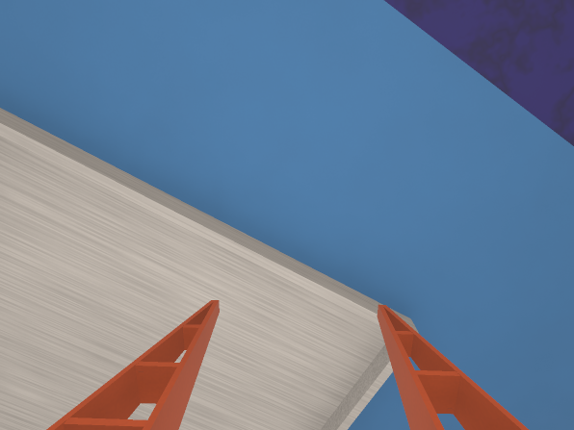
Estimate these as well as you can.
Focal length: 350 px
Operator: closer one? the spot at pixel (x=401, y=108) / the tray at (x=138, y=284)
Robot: the spot at pixel (x=401, y=108)
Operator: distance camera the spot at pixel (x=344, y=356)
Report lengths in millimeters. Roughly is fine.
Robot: 215 mm
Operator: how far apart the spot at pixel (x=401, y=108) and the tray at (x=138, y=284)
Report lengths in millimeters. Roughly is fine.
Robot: 171 mm
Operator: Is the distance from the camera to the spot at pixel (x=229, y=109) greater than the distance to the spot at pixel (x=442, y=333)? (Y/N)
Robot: N
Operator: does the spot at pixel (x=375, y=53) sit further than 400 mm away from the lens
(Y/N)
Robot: N
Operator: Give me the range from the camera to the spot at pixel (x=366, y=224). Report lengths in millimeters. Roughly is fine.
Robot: 192 mm
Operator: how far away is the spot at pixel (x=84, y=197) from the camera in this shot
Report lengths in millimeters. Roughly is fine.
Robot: 186 mm
